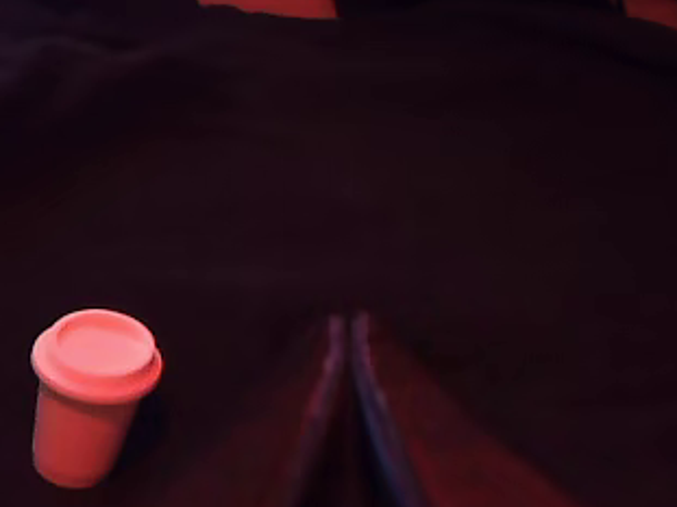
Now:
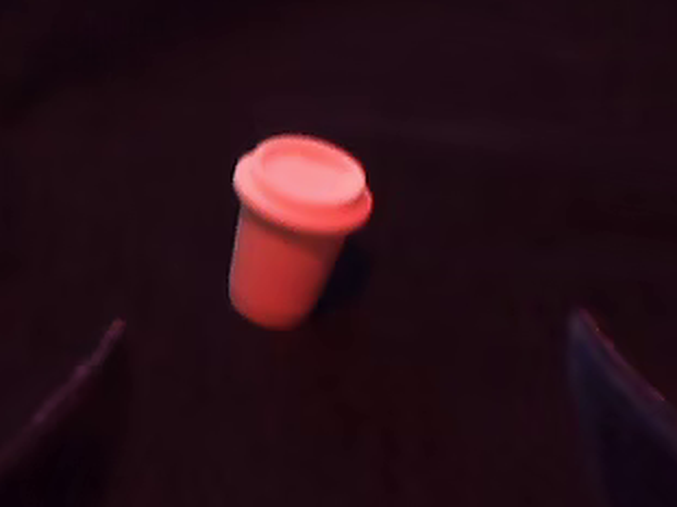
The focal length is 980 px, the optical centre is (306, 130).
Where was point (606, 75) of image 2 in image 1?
[382, 206]
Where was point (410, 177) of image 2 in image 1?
[206, 322]
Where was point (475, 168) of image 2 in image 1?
[266, 308]
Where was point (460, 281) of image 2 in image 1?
[250, 422]
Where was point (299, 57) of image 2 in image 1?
[103, 209]
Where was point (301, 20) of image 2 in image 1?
[105, 171]
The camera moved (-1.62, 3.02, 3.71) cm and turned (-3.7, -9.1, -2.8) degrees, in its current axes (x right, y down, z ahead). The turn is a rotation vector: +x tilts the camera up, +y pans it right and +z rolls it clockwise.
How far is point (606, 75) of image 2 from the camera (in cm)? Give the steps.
Same point in image 1: (382, 206)
Lens distortion: small
With the camera's turn undone = (382, 206) rotated by (3.7, 9.1, 2.8) degrees = (539, 151)
Parallax in y = 151 − 75 = 76 px
Pixels from centre = 151 − 130 = 21 px
Depth = (focal length × move down − pixels from centre × move ahead) ÷ parallax = (980 × 3.02 − 21 × 3.71) ÷ 76 = (2959.6 − 77.91) ÷ 76 = 2881.69 ÷ 76 = 37.9 cm
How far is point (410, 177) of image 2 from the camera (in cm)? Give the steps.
Same point in image 1: (206, 322)
Lens distortion: small
With the camera's turn undone = (206, 322) rotated by (3.7, 9.1, 2.8) degrees = (355, 255)
Parallax in y = 255 − 177 = 78 px
Pixels from centre = 255 − 130 = 125 px
Depth = (focal length × move down − pixels from centre × move ahead) ÷ parallax = (980 × 3.02 − 125 × 3.71) ÷ 78 = (2959.6 − 463.75) ÷ 78 = 2495.85 ÷ 78 = 32.0 cm
